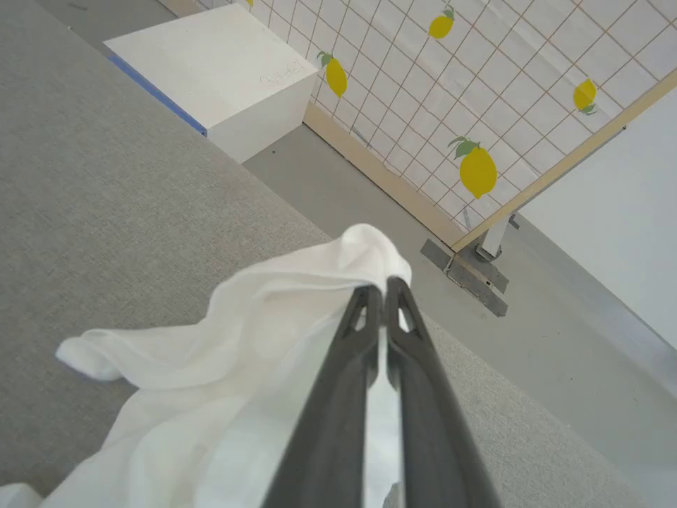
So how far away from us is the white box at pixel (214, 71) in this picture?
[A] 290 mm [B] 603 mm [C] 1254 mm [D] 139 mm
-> B
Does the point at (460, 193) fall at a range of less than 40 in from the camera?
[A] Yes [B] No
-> A
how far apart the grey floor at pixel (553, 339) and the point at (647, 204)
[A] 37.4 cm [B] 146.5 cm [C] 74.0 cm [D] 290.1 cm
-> A
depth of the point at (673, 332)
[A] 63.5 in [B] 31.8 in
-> B
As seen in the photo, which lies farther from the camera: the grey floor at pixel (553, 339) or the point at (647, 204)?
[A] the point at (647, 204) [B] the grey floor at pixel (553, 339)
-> B
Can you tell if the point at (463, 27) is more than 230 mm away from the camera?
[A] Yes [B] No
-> A
